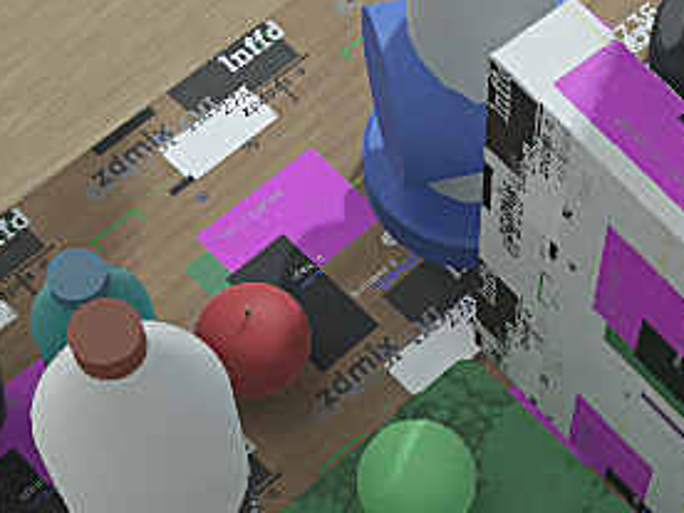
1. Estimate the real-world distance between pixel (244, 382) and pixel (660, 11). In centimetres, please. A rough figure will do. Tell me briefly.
Measured point to point, pixel (244, 382) and pixel (660, 11) are 36 centimetres apart.
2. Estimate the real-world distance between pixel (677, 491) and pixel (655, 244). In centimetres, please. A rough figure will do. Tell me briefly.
Measured point to point, pixel (677, 491) and pixel (655, 244) are 21 centimetres apart.
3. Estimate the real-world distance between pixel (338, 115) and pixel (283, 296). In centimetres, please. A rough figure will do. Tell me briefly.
Measured point to point, pixel (338, 115) and pixel (283, 296) are 17 centimetres apart.
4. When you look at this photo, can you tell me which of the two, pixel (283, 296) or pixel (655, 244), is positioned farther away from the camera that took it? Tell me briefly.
Depth comparison of pixel (283, 296) and pixel (655, 244): the farther is pixel (283, 296).
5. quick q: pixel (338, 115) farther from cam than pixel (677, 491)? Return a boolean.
True
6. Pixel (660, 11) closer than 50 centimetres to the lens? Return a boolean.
False
